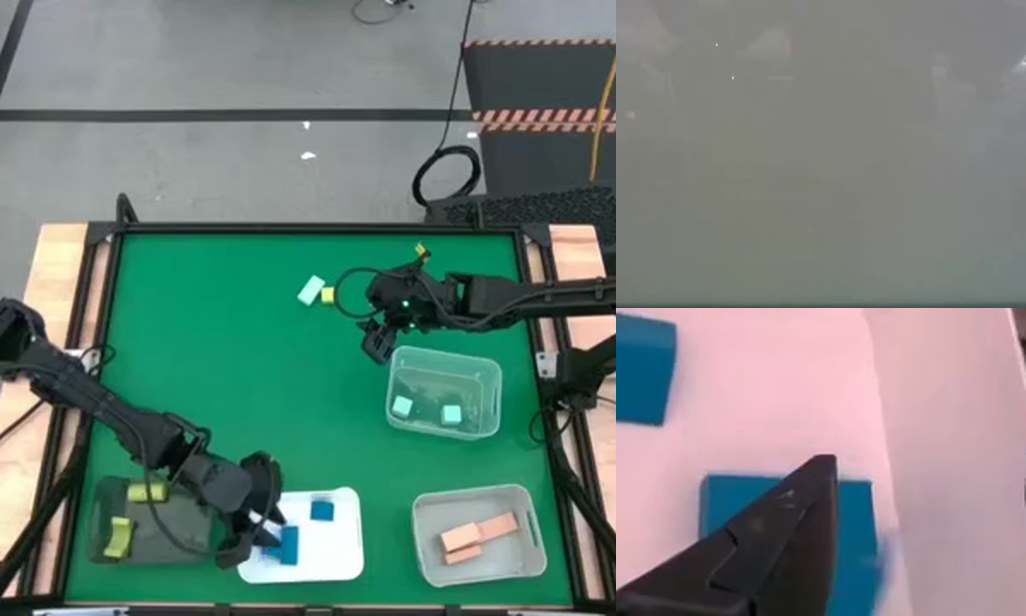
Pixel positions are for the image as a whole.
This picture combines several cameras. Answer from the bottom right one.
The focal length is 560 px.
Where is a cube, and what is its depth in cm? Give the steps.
Pixel: (620, 367)
Edges: (616, 420), (630, 316)
Apparent span = sqrt((630 - 616)^2 + (420 - 316)^2) = 105 px
Real span: about 3.4 cm
Depth = focal length * real span / apparent span = 560 * 3.4 / 105 = 18.1 cm
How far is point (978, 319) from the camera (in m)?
0.194
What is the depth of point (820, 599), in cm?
8.8
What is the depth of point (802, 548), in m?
0.076
